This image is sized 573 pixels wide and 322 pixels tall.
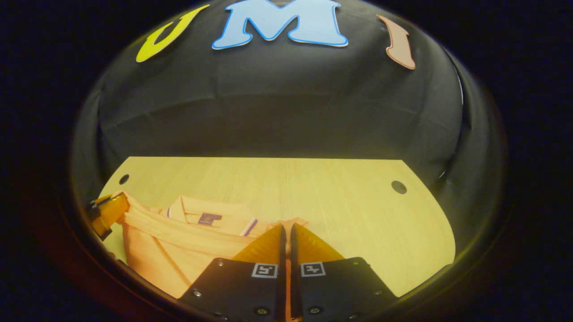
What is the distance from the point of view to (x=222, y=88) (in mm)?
289

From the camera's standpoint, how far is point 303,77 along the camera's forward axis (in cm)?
28.5

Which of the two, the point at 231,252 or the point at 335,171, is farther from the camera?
the point at 335,171

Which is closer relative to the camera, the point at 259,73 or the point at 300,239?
the point at 300,239

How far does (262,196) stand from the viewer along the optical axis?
27.0 centimetres

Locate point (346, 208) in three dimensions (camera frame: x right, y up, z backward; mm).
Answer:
(116, -96, -251)

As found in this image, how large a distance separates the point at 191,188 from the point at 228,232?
0.514 ft

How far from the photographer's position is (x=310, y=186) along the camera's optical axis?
0.985 feet

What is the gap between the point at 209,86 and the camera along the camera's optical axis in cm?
28.1

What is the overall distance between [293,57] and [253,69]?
0.104 m

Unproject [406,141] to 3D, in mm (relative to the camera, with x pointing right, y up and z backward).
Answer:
(439, 95, -385)

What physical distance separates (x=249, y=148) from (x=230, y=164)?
0.079 metres

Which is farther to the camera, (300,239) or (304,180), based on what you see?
(304,180)

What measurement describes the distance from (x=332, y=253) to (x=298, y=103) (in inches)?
13.73

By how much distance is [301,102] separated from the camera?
325 mm

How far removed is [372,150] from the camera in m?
0.410

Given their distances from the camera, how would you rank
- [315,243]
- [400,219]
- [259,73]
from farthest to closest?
[259,73] > [400,219] > [315,243]

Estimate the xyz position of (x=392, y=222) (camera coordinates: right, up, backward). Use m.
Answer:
(0.218, -0.135, -0.212)

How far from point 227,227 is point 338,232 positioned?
183mm

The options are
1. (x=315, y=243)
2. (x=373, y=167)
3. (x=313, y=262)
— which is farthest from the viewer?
(x=373, y=167)

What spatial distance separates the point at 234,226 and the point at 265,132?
0.273 metres

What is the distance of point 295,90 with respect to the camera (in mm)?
307

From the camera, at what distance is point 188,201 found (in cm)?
22.0
